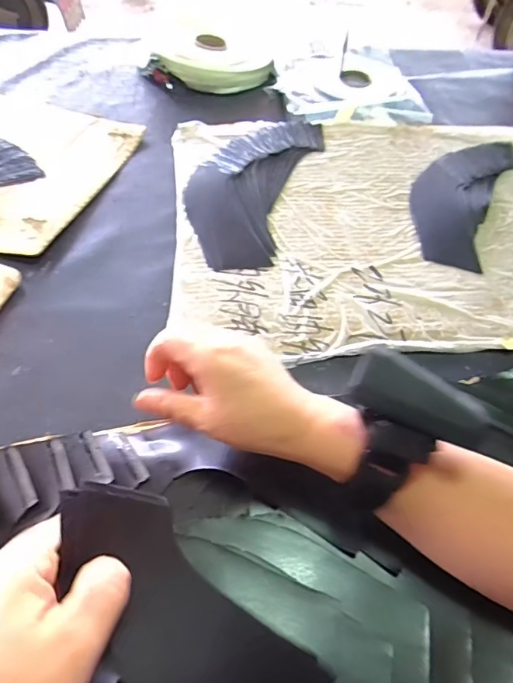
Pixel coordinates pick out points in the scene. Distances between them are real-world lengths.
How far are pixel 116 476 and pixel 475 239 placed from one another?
42.7cm

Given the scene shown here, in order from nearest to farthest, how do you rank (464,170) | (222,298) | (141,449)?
(141,449) < (222,298) < (464,170)

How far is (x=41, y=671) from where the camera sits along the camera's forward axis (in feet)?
0.549

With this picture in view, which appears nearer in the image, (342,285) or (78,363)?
(78,363)

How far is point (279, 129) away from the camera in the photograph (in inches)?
22.49

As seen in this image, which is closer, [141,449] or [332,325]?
[141,449]

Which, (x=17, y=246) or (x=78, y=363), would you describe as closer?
(x=78, y=363)

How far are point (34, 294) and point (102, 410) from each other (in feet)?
0.451

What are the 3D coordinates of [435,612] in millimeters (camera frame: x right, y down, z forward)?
(102, 155, 270)

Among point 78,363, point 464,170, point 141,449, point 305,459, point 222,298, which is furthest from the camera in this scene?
point 464,170

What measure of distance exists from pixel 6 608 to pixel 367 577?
0.635 ft

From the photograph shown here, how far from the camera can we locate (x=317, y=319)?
423 mm

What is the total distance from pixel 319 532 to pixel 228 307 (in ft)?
0.681

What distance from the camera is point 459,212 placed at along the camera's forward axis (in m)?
0.516

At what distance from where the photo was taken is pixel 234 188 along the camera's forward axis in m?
0.498

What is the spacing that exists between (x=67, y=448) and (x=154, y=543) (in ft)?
0.429

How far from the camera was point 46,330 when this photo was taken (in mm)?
399

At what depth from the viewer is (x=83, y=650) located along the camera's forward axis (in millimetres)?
175

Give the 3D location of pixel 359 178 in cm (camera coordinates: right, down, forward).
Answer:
(11.8, -18.7, 54.3)

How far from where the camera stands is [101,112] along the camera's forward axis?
617mm

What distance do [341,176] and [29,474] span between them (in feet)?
1.441

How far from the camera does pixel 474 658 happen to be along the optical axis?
0.853ft

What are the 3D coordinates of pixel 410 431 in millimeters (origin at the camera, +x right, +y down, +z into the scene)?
(80, 47, 246)
